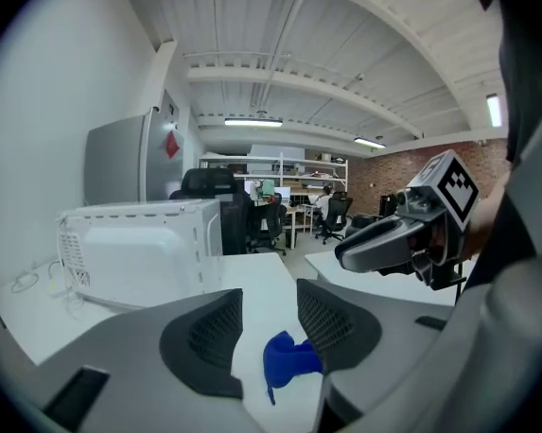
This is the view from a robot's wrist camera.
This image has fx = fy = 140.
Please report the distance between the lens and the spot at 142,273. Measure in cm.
approximately 20.6 centimeters
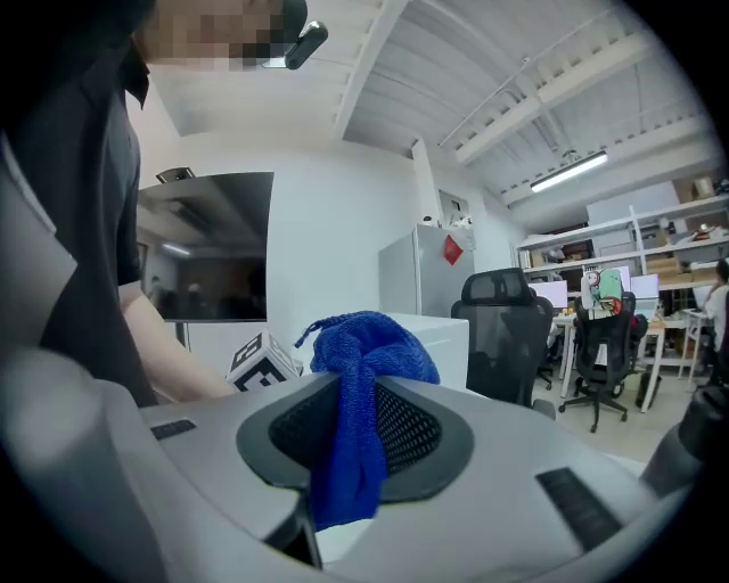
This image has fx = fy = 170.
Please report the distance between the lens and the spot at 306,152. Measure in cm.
approximately 130.8 centimeters
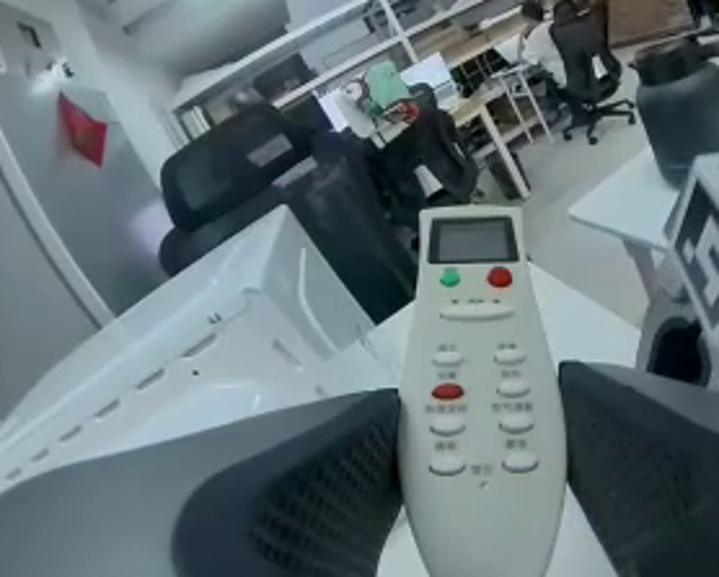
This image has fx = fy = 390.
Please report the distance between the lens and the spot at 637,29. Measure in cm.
approximately 341.8 centimeters
